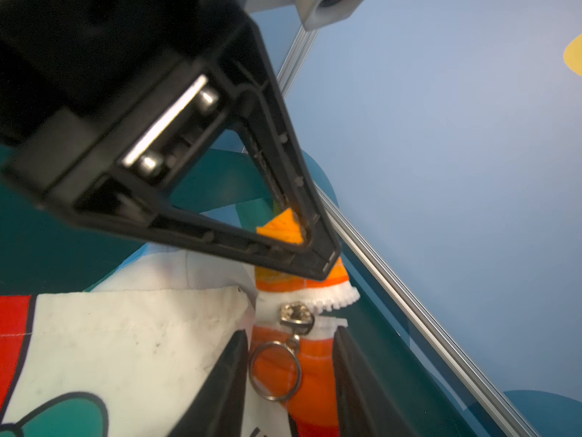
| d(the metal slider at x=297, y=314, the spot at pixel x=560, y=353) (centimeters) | 52.1 |
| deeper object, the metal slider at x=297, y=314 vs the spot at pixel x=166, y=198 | metal slider at x=297, y=314 |
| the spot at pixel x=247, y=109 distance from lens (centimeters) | 7.2 |
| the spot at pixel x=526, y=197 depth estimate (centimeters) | 39.7 |
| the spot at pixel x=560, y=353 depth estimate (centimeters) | 39.0 |
